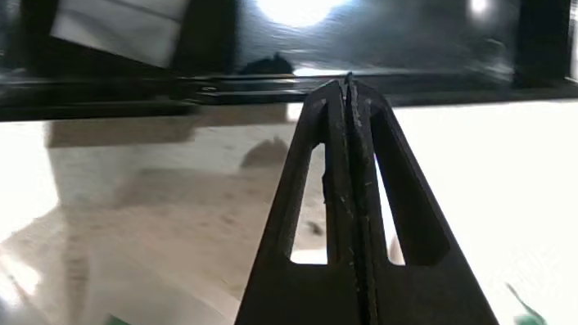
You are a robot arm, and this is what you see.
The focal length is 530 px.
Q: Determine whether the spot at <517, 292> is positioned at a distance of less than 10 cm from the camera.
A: nope
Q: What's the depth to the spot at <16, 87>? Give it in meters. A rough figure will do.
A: 0.19
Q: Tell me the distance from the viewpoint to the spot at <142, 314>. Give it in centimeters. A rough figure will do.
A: 19
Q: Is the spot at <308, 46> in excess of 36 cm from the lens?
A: nope
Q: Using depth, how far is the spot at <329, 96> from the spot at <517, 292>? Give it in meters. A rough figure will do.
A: 0.17
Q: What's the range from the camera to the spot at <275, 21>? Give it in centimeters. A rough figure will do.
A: 19
